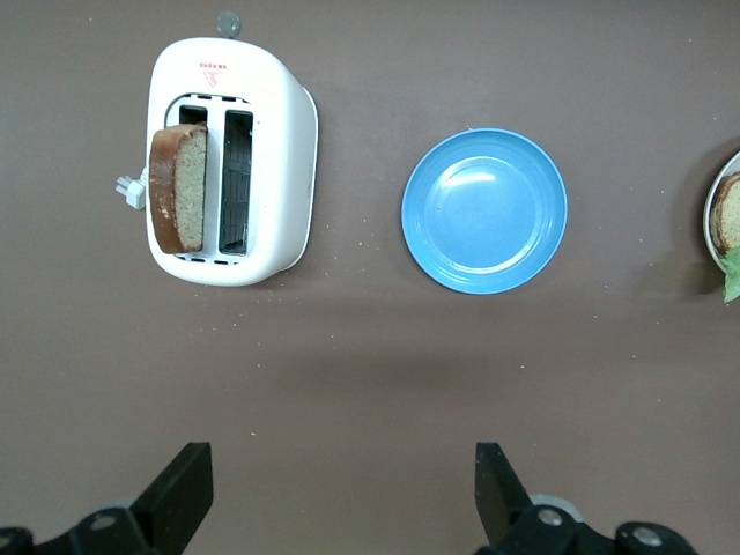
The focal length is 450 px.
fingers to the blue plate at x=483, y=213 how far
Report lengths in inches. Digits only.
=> 17.5
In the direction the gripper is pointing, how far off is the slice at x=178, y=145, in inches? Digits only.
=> 7.5
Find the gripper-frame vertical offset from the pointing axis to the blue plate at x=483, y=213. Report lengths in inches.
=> 4.5 up
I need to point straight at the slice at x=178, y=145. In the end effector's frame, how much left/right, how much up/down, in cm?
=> 13.9 left; 15.1 up
